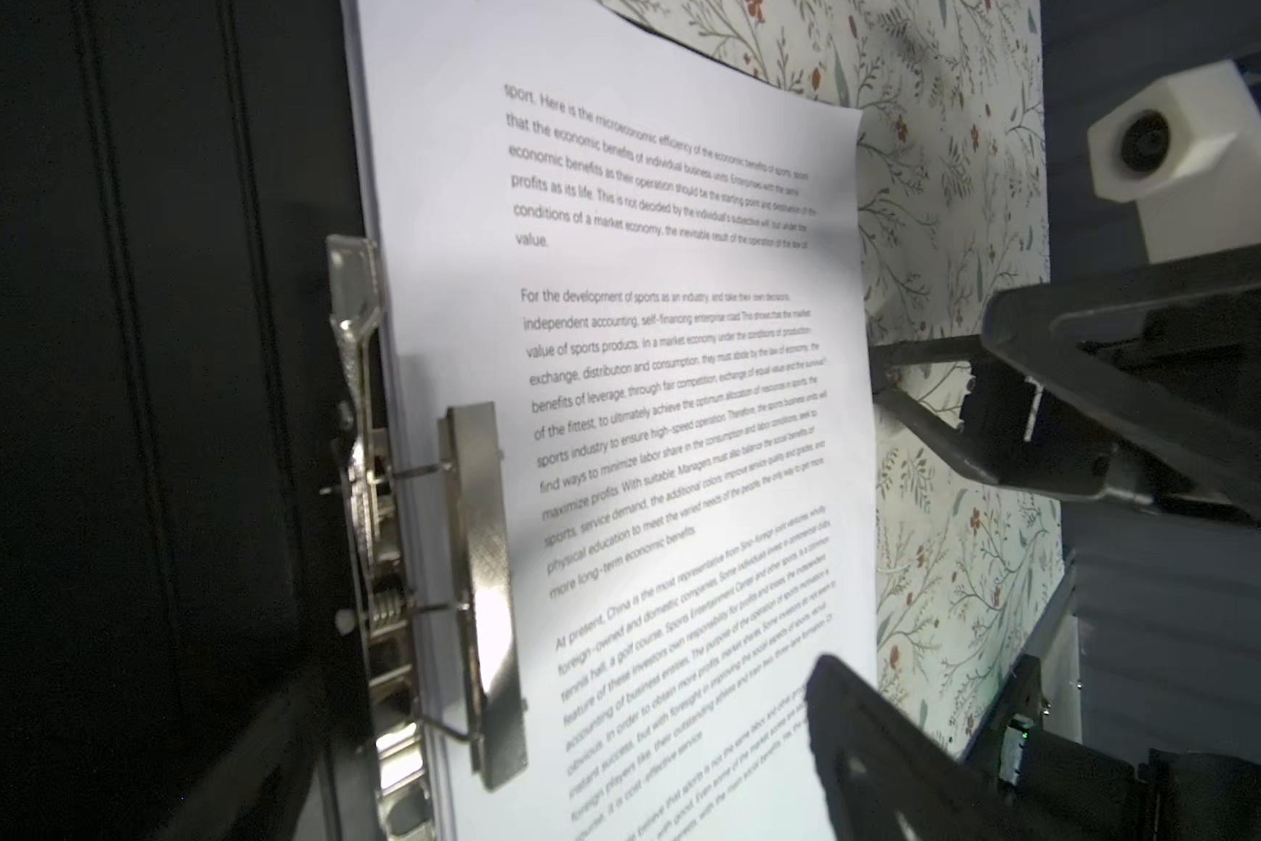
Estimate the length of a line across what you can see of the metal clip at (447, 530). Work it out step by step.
Actual span ≈ 3.0 cm
Opposite edges: (351, 540), (504, 525)
Span in pixels = √((504 - 351)² + (540 - 525)²) = 154 px
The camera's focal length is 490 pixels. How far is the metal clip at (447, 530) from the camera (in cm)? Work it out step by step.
Distance from the camera = focal length · actual span / span in pixels = 490 · 3.0 / 154 = 9.5 cm
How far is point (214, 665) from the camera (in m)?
0.086
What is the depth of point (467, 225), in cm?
11.1
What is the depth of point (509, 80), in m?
0.119
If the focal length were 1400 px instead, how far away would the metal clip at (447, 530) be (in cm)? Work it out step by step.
Distance from the camera = focal length · actual span / span in pixels = 1400 · 3.0 / 154 = 27.3 cm
